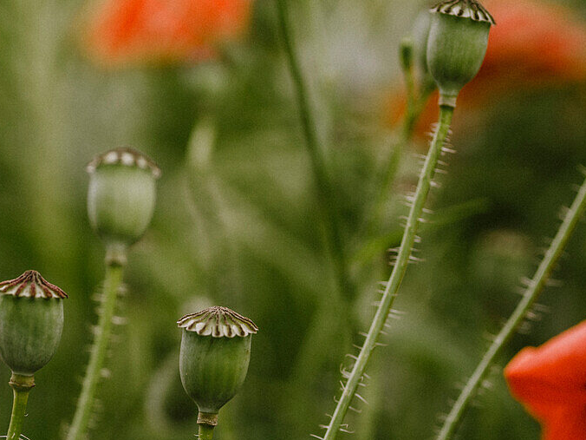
nearer the camera? the spot at 40,308 or the spot at 572,353
the spot at 40,308
What's the depth to the curved stem near 499,345?
19.8 centimeters
distance camera the ridged pod top near 218,323
17.8 centimeters
Tell me how far into the scene the spot at 6,323 sits, measured from the camera.
17.8 centimeters
